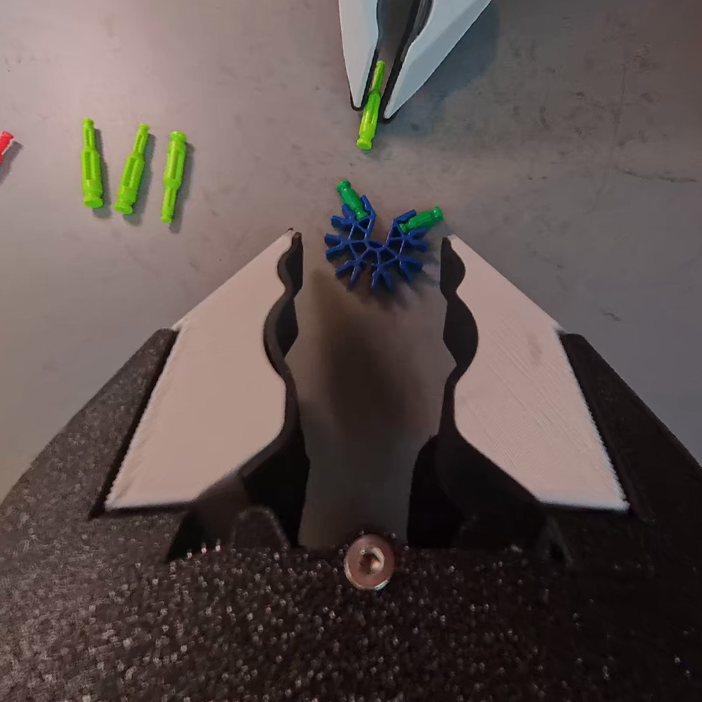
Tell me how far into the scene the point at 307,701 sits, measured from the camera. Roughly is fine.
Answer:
Estimated at 5 cm.
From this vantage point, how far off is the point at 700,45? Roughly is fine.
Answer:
The point at 700,45 sits about 18 cm away.
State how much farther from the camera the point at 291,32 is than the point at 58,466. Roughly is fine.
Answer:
Around 10 cm deeper.
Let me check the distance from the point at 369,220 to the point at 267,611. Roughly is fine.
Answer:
It's about 13 cm.
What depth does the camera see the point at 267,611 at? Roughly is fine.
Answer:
Roughly 5 cm.
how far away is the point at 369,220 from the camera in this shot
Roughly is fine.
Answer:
Close to 16 cm.
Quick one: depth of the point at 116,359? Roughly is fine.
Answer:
The point at 116,359 sits about 15 cm away.
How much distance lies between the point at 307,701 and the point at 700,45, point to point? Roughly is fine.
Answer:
The distance is about 28 cm.
